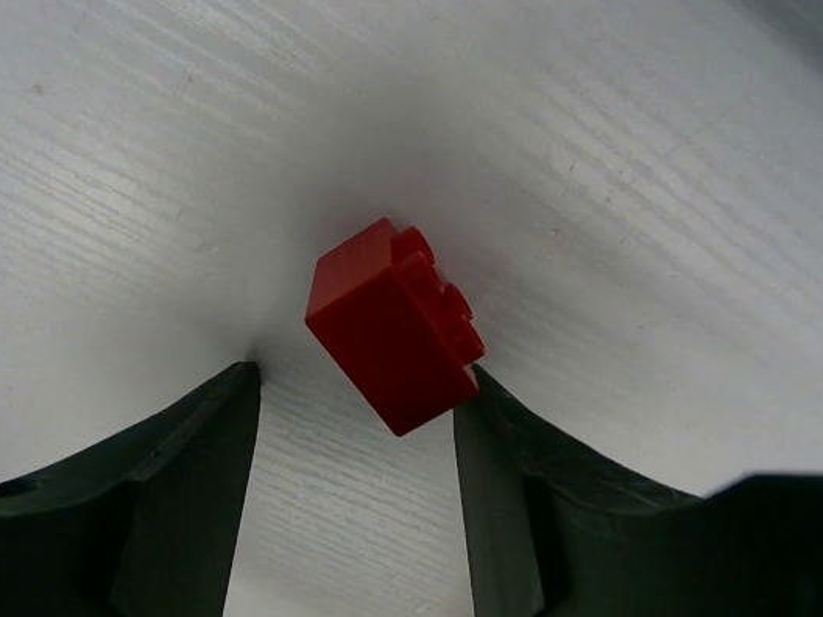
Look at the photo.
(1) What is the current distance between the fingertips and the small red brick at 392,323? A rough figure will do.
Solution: Estimated at 4 cm.
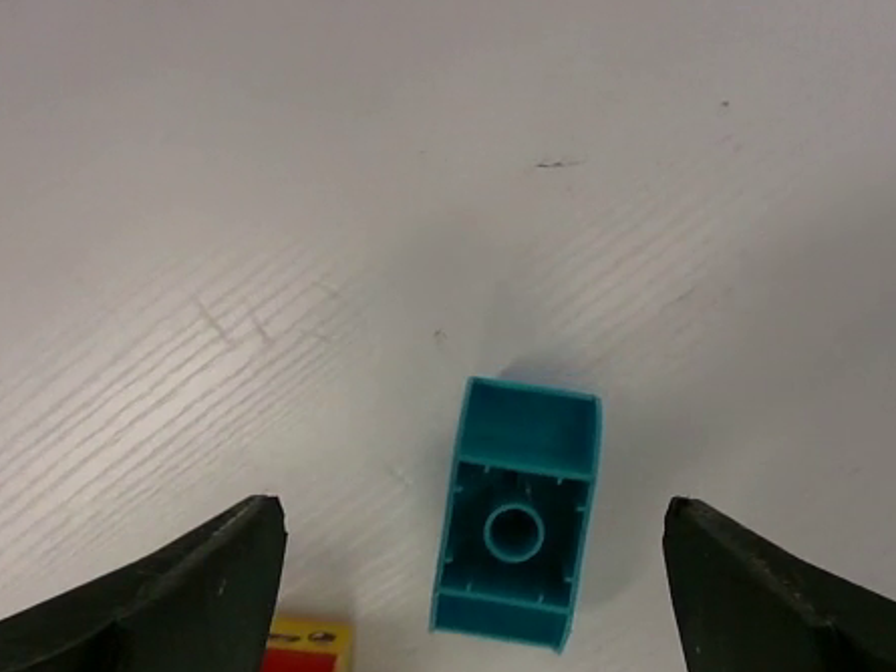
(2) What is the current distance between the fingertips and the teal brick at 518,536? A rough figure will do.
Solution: Estimated at 3 cm.
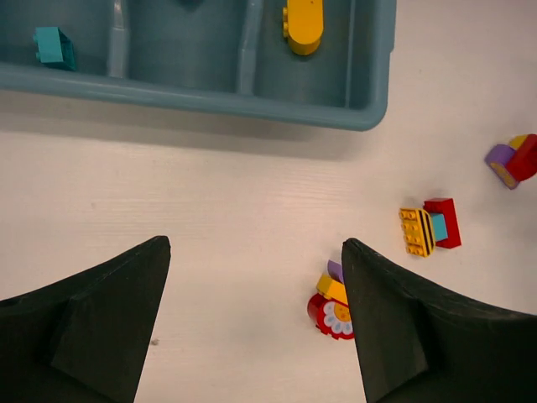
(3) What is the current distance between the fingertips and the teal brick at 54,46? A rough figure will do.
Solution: Estimated at 29 cm.
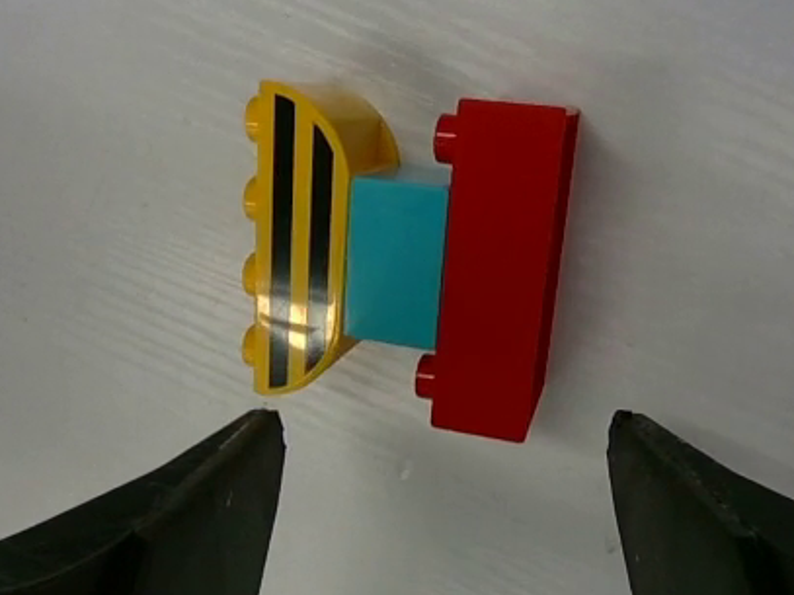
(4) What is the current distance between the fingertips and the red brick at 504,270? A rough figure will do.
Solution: Estimated at 3 cm.
